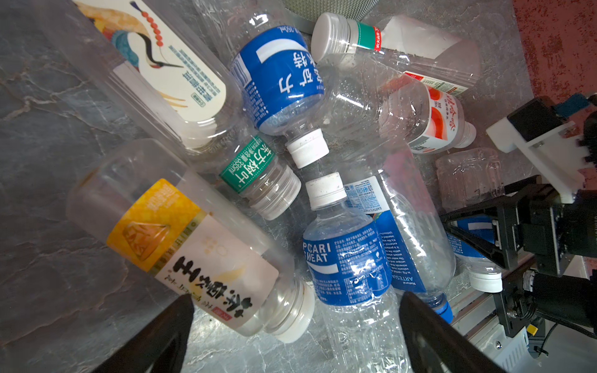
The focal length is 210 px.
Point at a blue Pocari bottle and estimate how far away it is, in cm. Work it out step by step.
Location: (345, 253)
Edge pixels: (314, 287), (389, 266)
Size in the image = √((389 - 314)² + (287 - 266)²) = 78 px
Real size ≈ 5.9 cm
Distance = focal length × real size / size in the image = 210 × 5.9 / 78 = 15.9 cm
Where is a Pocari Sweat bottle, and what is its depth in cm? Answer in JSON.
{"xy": [264, 53], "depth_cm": 13.9}
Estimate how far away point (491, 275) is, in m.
0.25
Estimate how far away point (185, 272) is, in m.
0.11
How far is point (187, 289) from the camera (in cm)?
11.4
